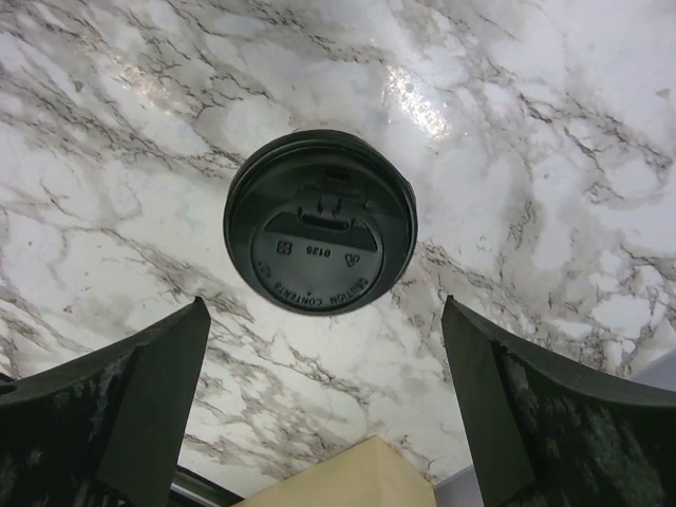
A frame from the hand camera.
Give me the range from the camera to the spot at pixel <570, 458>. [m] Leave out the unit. 0.066
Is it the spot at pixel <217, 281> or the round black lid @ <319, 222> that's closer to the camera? round black lid @ <319, 222>
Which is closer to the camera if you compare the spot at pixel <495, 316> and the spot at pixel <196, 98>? spot at pixel <196, 98>
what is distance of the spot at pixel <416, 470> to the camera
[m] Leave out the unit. 0.455
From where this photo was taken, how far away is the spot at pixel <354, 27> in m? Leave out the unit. 0.247
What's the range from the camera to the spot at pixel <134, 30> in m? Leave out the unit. 0.246
